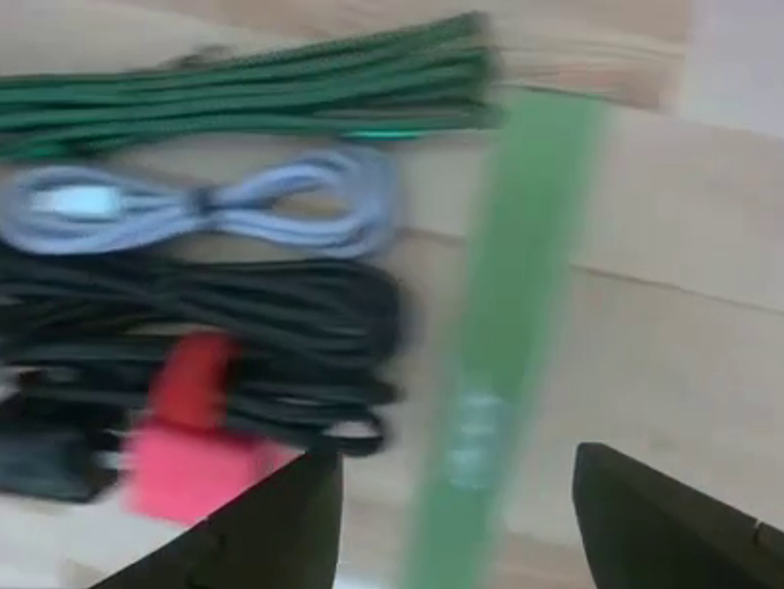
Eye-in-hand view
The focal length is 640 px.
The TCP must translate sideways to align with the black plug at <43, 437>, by twelve centimetres left.
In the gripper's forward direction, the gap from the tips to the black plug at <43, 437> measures eight centimetres.
